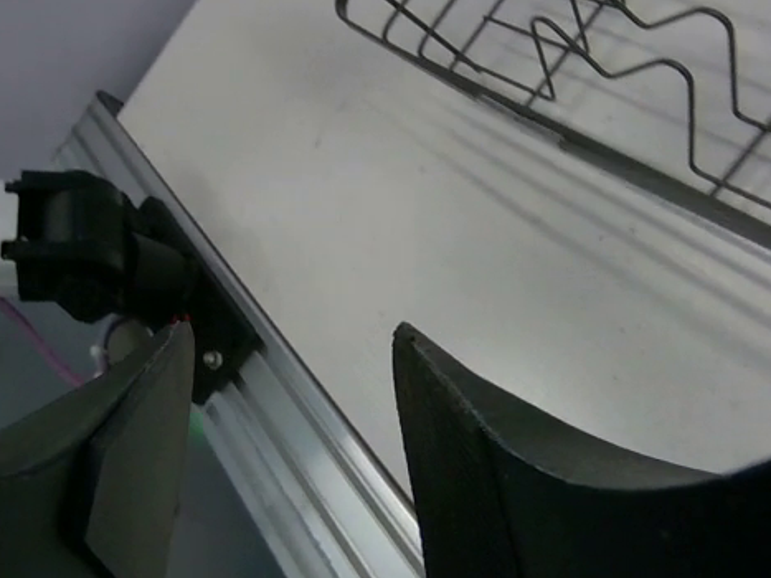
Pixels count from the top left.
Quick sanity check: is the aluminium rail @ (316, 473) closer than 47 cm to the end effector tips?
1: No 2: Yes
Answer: 2: Yes
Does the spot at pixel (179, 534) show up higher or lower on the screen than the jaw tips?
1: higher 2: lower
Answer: 2: lower
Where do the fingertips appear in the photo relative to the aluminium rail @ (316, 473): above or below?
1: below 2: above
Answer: 2: above
